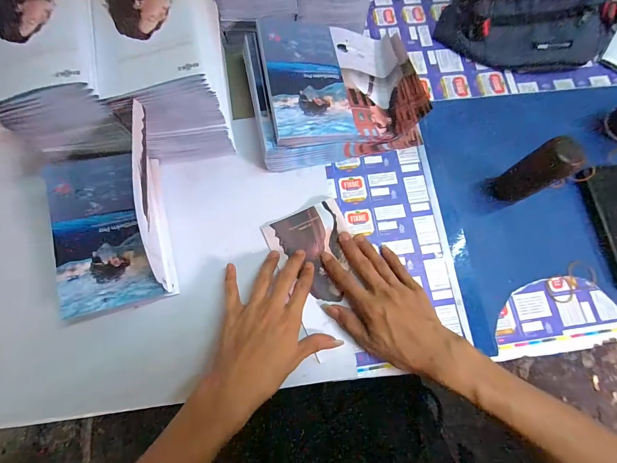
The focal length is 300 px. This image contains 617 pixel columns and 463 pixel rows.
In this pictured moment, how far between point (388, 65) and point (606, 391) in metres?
1.378

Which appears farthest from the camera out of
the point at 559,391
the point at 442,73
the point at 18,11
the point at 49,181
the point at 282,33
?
the point at 559,391

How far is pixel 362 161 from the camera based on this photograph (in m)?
0.424

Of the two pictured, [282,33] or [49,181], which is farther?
[282,33]

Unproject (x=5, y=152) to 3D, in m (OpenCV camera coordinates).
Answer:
(-0.394, -0.103, 0.397)

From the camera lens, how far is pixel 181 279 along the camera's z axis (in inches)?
14.29

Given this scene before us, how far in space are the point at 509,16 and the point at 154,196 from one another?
561 millimetres

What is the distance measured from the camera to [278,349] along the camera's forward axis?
293 millimetres

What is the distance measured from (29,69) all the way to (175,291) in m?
0.247

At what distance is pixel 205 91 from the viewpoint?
0.989ft

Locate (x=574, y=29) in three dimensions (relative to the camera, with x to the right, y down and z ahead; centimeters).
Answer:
(38.9, -29.5, 44.4)

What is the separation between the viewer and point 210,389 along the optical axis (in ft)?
0.909

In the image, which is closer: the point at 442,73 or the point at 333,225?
the point at 333,225

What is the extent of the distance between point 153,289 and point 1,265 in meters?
0.221

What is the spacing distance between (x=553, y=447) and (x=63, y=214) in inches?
21.36

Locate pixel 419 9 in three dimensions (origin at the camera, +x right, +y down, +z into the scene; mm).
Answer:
(182, -364, 498)

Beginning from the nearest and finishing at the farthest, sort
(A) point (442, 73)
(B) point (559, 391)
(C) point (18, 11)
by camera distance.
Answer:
(C) point (18, 11)
(A) point (442, 73)
(B) point (559, 391)

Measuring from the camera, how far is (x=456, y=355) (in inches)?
11.95

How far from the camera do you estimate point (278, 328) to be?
0.300m

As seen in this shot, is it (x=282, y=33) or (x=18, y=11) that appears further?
(x=282, y=33)

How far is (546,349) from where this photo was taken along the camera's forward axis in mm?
358

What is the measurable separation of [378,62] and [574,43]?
29.2 centimetres

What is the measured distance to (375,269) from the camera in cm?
36.3
